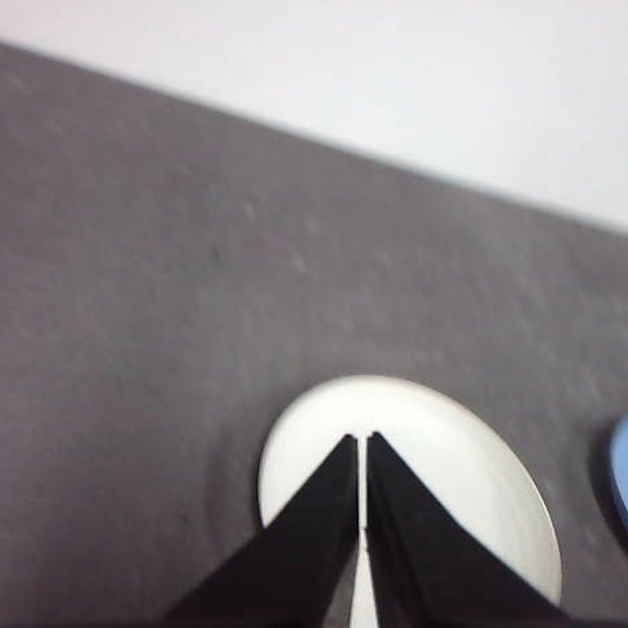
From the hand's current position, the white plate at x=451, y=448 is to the right.
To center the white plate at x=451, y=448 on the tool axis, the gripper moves 2.5 inches to the right and 7.5 inches down.
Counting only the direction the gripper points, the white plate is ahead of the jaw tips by 11.3 inches.
